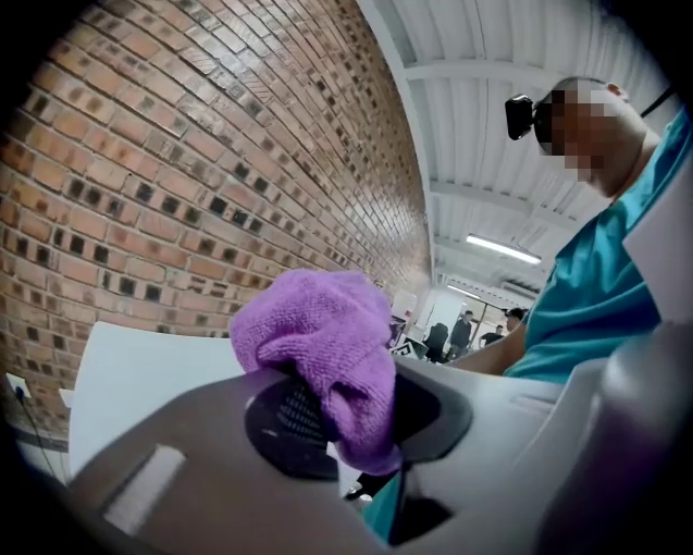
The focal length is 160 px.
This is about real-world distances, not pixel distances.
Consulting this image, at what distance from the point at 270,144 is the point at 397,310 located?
1662 mm

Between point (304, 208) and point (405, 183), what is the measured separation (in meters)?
1.046

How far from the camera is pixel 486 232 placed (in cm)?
227.3

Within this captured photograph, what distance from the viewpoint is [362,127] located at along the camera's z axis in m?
0.656

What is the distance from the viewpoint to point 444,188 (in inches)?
72.80

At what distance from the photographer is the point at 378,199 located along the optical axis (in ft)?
3.270

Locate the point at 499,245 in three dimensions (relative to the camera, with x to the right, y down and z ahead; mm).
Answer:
(2118, -434, 1751)

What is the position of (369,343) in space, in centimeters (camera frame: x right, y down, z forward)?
(1.1, 3.1, 7.3)

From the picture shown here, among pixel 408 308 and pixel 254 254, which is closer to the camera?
pixel 254 254

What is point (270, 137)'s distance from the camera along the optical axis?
0.396 meters

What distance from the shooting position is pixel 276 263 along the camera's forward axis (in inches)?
23.90

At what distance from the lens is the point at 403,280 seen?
2.145 m

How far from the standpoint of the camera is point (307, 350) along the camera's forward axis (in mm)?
72

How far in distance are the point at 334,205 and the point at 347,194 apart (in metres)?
0.107

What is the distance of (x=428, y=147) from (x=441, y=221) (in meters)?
1.594

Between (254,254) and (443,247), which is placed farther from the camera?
(443,247)

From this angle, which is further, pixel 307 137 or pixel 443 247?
pixel 443 247

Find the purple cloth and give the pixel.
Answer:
(323, 336)
